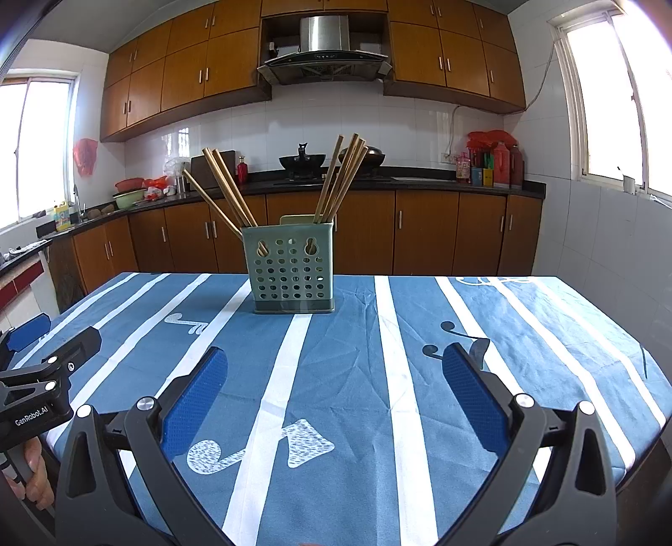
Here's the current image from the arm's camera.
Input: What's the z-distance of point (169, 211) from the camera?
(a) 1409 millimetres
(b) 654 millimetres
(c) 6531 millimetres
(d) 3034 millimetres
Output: a
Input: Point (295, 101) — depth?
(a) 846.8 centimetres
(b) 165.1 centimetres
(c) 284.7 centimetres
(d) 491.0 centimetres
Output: b
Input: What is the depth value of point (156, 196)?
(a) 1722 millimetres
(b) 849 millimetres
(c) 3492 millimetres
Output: a
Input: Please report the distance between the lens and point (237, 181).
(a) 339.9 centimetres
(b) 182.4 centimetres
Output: b
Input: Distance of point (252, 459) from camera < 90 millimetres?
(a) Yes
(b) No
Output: b
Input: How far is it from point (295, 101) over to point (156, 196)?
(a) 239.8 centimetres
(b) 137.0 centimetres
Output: b
